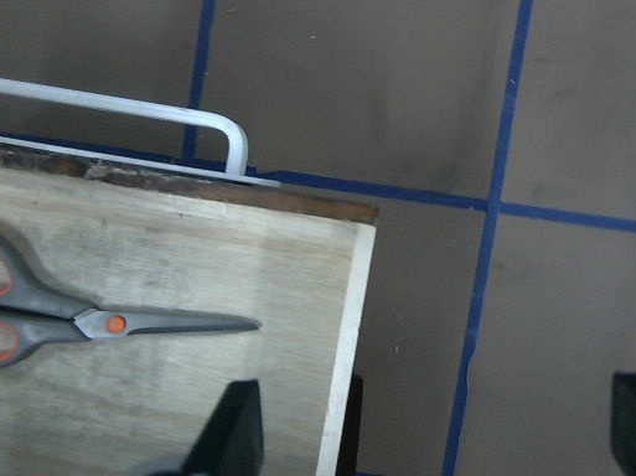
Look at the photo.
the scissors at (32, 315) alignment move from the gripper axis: left 21.7 cm and down 3.7 cm
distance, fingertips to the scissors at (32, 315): 27.4 cm
